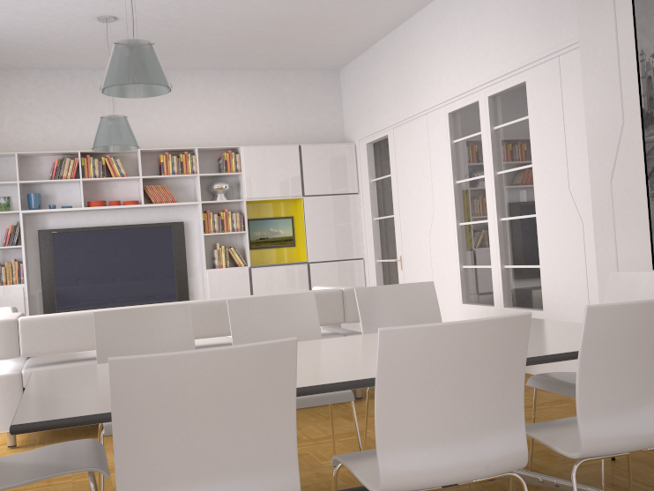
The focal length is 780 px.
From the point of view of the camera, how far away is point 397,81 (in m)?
8.58

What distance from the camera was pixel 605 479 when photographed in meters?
3.59

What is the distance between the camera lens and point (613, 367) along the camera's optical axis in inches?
93.5

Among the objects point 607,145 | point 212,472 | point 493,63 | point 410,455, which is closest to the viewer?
point 212,472

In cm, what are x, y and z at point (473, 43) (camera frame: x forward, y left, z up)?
(696, -131, 180)

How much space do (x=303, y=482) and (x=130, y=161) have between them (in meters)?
6.30

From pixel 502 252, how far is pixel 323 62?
4.14 meters

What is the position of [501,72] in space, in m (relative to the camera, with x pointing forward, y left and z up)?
(6.51, -1.46, 1.44)

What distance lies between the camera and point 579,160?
18.5 feet

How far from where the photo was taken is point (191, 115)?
31.8 ft

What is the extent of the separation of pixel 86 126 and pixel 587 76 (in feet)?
20.2

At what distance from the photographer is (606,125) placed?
5.08m

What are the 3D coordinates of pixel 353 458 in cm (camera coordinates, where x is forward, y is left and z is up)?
(249, -8, -68)

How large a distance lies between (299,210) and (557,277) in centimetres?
449

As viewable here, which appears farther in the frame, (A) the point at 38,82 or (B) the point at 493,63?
(A) the point at 38,82

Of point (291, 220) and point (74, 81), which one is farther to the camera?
point (291, 220)

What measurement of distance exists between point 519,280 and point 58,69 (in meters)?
5.95

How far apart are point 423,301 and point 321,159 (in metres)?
5.65

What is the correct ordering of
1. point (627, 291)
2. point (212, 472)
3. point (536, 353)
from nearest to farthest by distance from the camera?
point (212, 472)
point (536, 353)
point (627, 291)

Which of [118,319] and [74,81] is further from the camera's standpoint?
[74,81]

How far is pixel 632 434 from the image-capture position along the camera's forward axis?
2.39 metres

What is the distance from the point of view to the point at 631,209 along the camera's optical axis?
16.1 ft

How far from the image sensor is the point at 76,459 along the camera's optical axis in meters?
2.74
